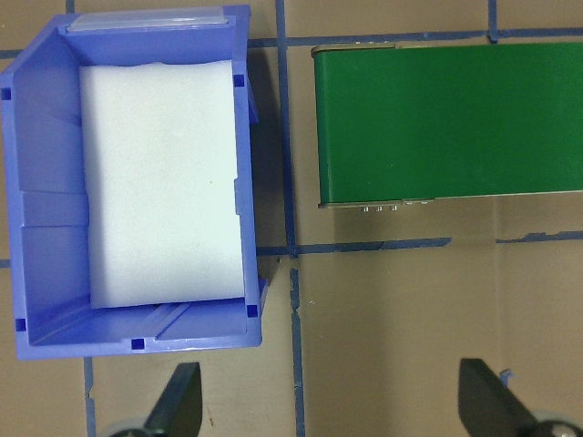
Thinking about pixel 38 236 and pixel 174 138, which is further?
pixel 174 138

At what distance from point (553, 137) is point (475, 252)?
14.5 cm

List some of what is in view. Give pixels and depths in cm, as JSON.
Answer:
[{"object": "white foam liner", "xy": [158, 182], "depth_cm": 44.2}]

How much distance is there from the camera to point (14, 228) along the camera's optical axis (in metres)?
0.352

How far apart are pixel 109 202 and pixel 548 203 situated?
485mm

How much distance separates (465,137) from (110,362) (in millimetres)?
454

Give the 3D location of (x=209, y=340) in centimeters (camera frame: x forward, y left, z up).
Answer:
(35.8, 7.3, -10.4)

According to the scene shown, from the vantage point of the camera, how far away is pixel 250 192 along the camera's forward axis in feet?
1.190

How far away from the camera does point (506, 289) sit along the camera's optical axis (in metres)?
0.481

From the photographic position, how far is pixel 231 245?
44.6cm

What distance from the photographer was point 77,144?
16.96 inches

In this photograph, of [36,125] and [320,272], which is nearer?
[36,125]

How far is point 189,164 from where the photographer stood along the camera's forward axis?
44.3 centimetres

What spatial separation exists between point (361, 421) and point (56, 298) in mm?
348

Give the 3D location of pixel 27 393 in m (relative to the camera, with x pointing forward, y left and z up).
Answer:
(0.479, 0.305, -0.200)

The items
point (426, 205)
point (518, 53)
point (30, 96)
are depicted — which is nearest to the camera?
point (30, 96)

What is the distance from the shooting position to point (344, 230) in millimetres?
480

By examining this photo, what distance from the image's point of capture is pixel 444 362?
481 millimetres
